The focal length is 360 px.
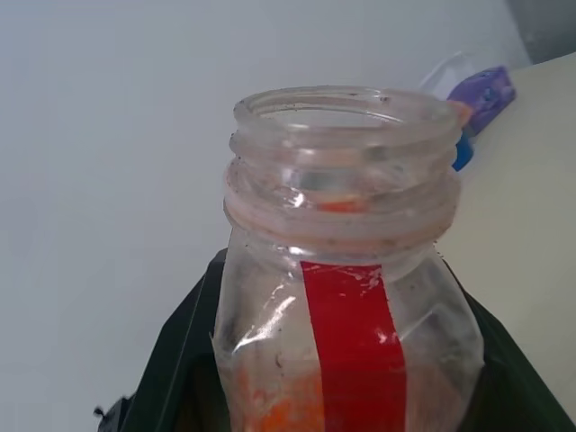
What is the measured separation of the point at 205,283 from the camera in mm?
72

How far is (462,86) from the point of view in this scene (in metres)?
0.587

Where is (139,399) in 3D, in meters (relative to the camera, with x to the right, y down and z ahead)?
(-0.024, 0.030, 0.057)

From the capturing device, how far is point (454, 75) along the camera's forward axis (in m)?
0.610

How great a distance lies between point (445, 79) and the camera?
609mm

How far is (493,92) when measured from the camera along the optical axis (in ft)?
1.876

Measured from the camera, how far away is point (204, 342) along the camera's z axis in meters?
0.062

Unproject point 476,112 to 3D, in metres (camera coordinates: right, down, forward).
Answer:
(0.301, -0.169, 0.563)

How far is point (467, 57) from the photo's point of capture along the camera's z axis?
0.620 meters

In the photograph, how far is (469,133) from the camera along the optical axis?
0.570 meters

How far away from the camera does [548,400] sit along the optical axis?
59 mm
